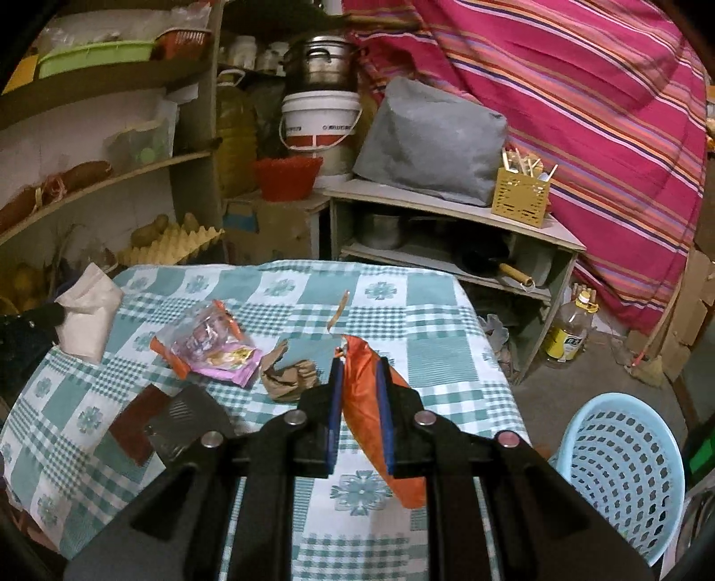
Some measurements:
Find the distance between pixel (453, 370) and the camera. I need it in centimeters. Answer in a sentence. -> Pixel (453, 370) sits about 28.8cm away.
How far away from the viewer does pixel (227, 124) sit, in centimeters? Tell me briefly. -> Approximately 71.2cm.
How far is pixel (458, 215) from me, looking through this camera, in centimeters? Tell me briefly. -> Roughly 65.0cm.
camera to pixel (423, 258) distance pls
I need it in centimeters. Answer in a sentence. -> I'd estimate 85.2cm.
